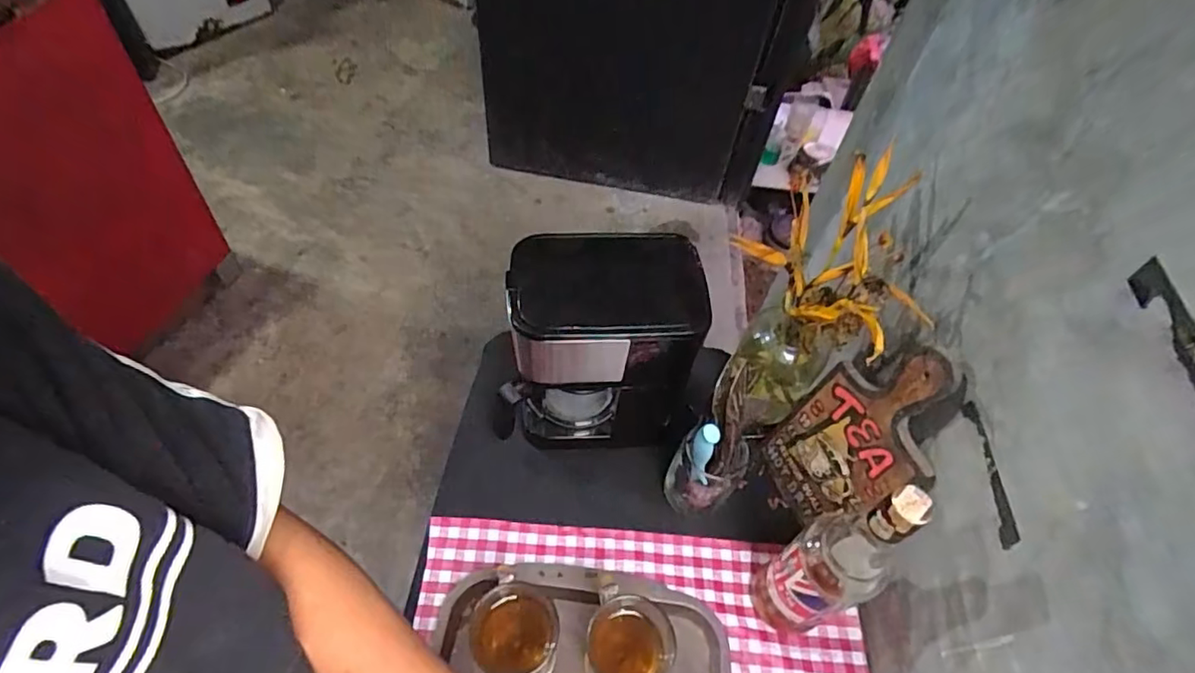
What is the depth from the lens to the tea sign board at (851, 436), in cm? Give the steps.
Opposite edges: (763, 447), (963, 398)
Physical size across the line of sight ≈ 22.7 cm
Size in pixels = sqrt((963 - 763)^2 + (447 - 398)^2) = 206 px
Focal length ≈ 580 px
Depth = focal length * physical size / size in pixels = 580 * 22.7 / 206 = 63.9 cm
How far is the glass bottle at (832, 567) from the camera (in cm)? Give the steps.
Opposite edges: (752, 604), (932, 515)
Physical size across the line of sight ≈ 18.6 cm
Size in pixels = sqrt((932 - 752)^2 + (604 - 515)^2) = 201 px
Depth = focal length * physical size / size in pixels = 580 * 18.6 / 201 = 53.7 cm
